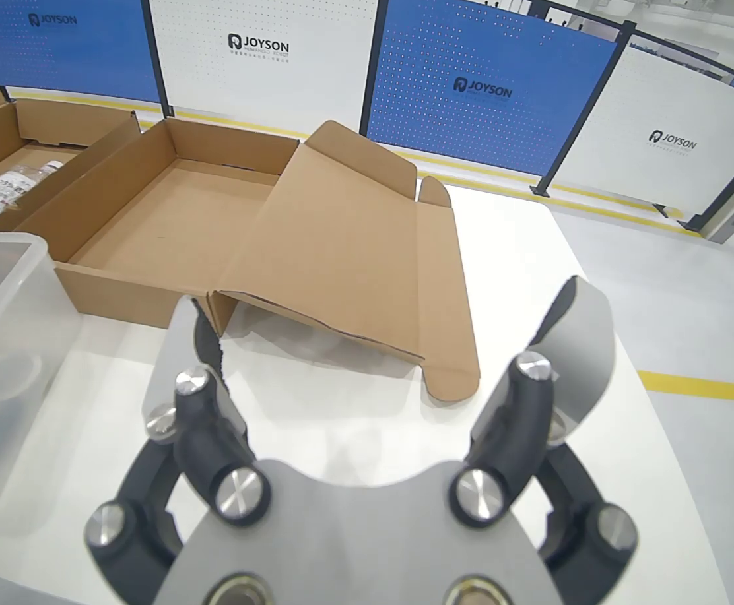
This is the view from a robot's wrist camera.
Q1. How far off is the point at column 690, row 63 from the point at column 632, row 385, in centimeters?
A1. 280

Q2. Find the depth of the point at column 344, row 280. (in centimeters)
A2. 33

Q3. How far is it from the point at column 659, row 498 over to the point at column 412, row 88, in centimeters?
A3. 242

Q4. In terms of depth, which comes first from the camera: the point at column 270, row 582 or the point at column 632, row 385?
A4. point at column 270, row 582

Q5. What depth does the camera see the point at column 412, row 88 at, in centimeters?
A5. 205

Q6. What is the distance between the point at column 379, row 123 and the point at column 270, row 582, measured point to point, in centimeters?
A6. 260

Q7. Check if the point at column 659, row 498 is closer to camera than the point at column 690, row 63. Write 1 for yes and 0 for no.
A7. 1

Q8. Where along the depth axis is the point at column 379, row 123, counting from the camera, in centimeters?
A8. 225

